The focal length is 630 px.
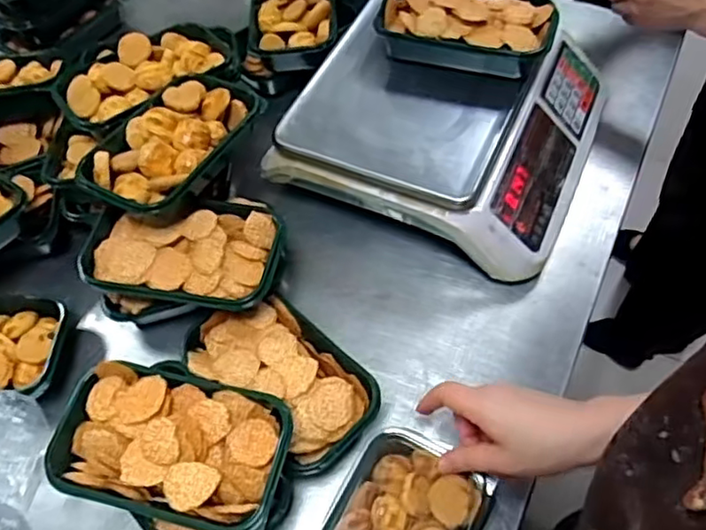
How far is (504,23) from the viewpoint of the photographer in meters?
0.662

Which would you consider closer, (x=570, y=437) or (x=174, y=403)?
(x=570, y=437)

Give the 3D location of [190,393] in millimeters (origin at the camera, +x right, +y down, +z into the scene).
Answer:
(-135, 107, 533)

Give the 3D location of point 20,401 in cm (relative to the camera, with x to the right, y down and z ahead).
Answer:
(-30.0, 12.2, 57.6)

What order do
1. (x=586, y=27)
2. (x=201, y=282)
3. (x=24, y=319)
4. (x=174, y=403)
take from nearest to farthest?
(x=174, y=403)
(x=201, y=282)
(x=24, y=319)
(x=586, y=27)

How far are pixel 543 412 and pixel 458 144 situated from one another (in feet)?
0.955

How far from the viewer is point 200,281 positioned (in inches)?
23.39

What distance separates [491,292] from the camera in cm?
67.3

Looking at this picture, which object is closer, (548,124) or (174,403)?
(174,403)

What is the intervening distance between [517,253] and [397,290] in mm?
132

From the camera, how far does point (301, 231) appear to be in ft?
2.407

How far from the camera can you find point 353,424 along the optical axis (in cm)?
56.4

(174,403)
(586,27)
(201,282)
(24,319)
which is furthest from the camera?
(586,27)

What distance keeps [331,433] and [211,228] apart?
0.229 metres

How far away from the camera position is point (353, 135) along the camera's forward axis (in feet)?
2.142

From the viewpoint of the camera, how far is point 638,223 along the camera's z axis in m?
1.586

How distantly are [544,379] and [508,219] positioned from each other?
16.3 centimetres

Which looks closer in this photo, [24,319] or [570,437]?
[570,437]

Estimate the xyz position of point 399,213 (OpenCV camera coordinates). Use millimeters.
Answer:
(49, -56, 658)

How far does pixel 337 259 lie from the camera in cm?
71.6

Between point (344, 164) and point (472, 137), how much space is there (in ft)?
0.442

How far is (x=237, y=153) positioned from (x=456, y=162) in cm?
28.6

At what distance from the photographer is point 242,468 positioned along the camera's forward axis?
19.78 inches
